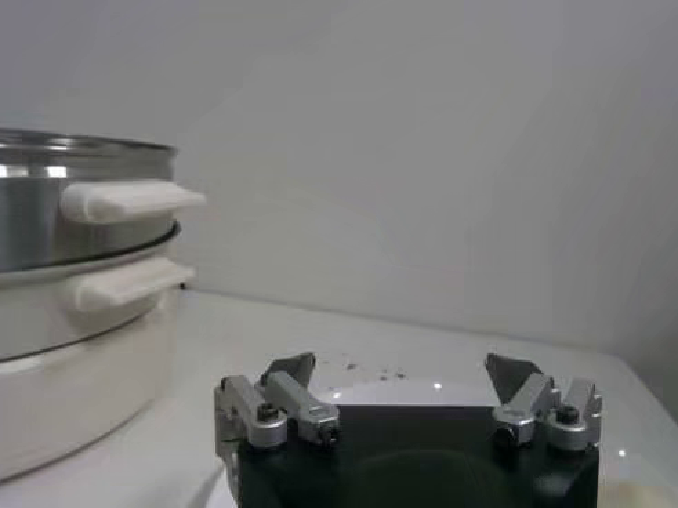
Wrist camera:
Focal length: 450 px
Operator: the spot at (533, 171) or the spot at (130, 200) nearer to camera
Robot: The spot at (130, 200).
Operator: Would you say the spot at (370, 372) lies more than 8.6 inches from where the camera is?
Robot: Yes.
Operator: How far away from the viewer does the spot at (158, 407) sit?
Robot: 16.3 inches.
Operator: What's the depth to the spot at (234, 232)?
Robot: 26.4 inches.
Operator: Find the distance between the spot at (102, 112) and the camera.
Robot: 27.2 inches.
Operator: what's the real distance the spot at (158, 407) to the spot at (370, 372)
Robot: 8.4 inches.
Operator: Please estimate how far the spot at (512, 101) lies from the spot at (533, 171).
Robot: 3.5 inches.
